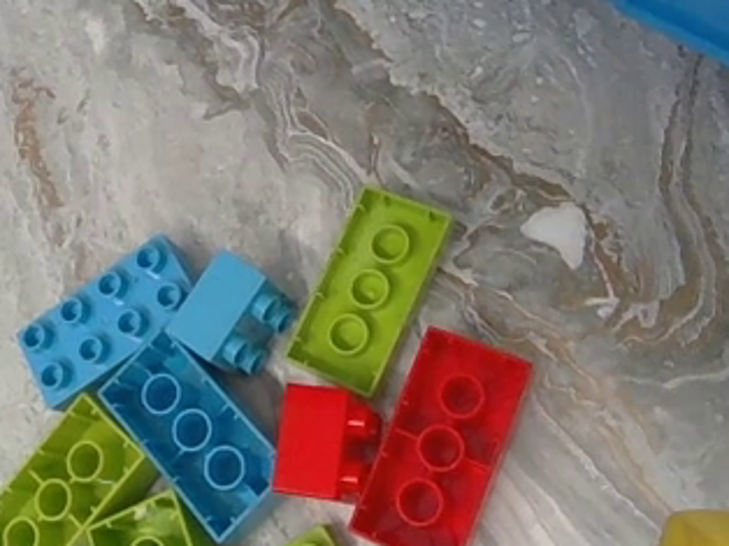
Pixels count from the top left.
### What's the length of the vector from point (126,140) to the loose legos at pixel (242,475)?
14.2 centimetres

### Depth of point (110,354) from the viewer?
29.7 centimetres

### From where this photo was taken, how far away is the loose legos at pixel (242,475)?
27.3 centimetres

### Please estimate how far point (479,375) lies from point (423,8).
14.0 centimetres

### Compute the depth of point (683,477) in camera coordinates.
27.2 centimetres

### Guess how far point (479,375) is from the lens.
27.3 centimetres

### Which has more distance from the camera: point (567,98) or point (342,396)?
point (567,98)

